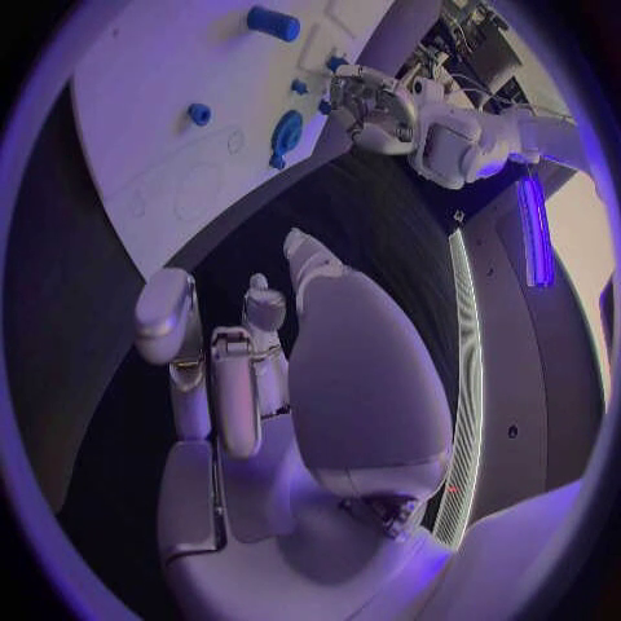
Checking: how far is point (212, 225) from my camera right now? 0.231 metres
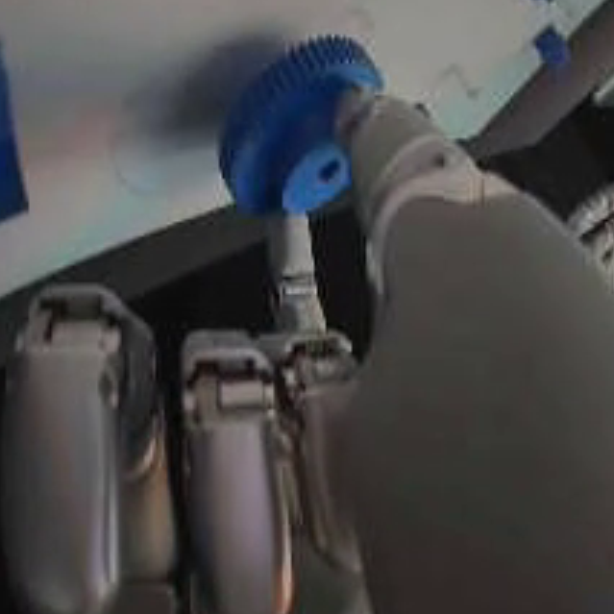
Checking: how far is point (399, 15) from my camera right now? 0.142 metres
